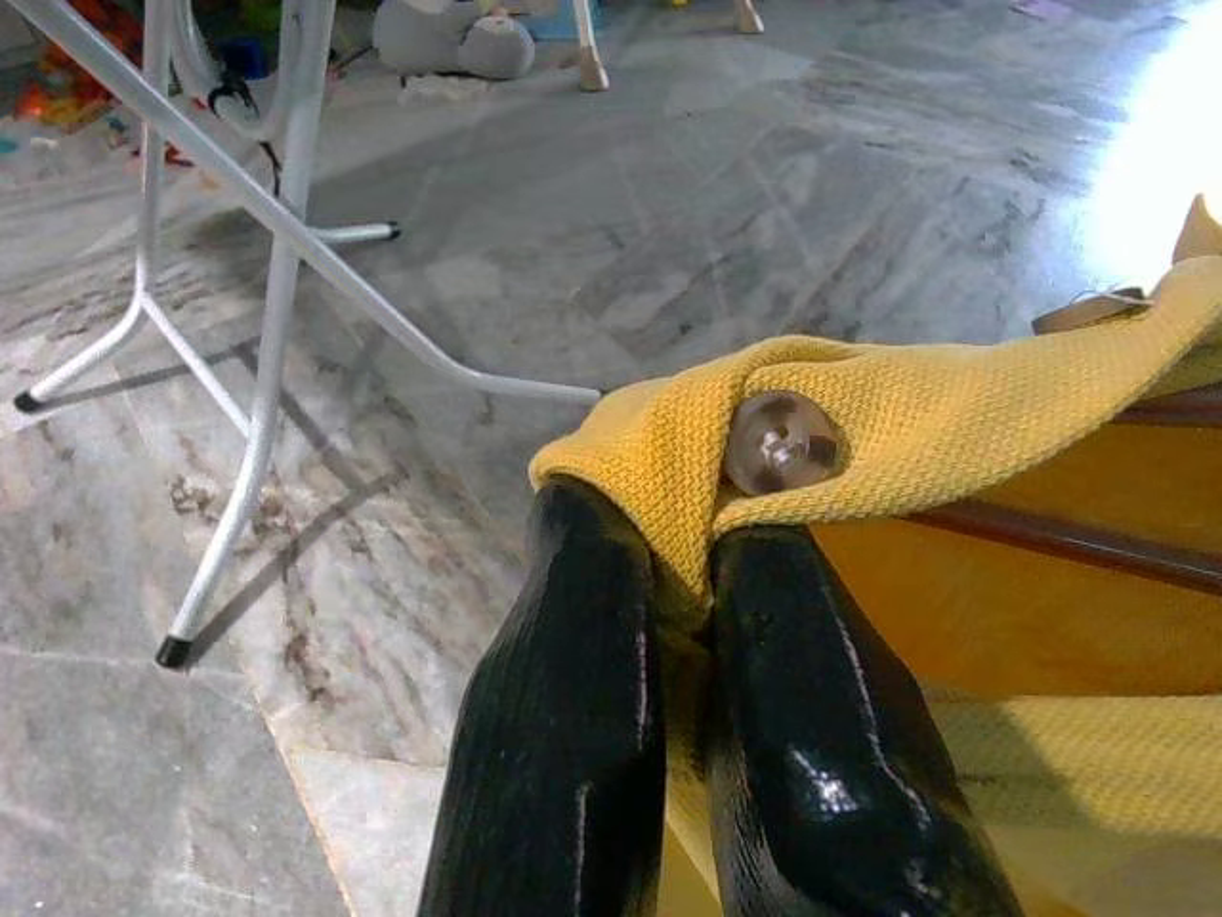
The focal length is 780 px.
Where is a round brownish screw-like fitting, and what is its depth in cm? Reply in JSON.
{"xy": [783, 444], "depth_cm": 8.0}
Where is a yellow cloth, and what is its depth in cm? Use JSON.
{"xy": [1117, 820], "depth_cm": 7.2}
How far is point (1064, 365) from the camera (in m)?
0.08
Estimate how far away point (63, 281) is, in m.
1.23
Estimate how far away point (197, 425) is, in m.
1.03
